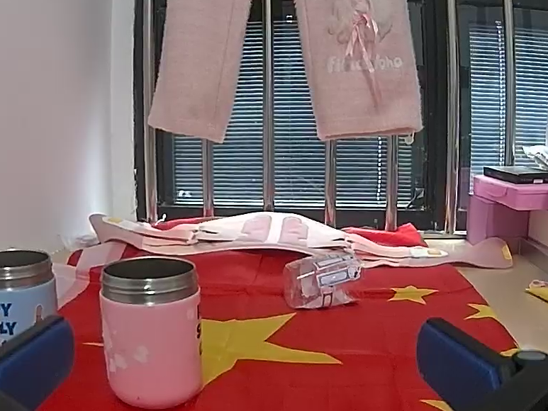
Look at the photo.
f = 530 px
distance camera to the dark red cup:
no dark red cup in view
blue cup (x, y):
(10, 295)
pink cup position in the image:
(152, 334)
